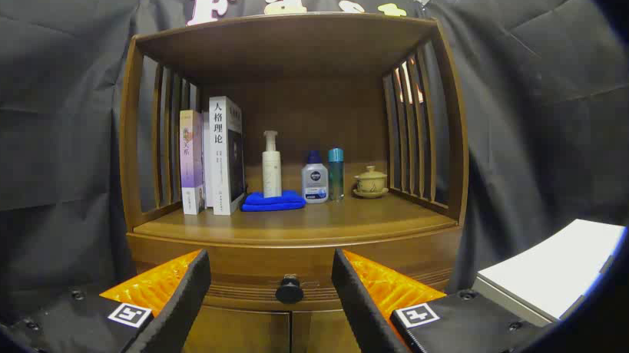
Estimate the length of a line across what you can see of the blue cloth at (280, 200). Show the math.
Physical size ≈ 12.6 cm
Edges: (244, 202), (304, 199)
Apparent size = √((304 − 244)² + (202 − 199)²) = 60 px
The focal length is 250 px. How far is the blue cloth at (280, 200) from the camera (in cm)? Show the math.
Depth = focal length × physical size / apparent size = 250 × 12.6 / 60 = 52.5 cm
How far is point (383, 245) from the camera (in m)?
0.315
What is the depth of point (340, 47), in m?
0.470
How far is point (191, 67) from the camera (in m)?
0.534
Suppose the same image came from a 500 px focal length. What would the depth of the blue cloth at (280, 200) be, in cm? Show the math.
Depth = focal length × physical size / apparent size = 500 × 12.6 / 60 = 105.0 cm
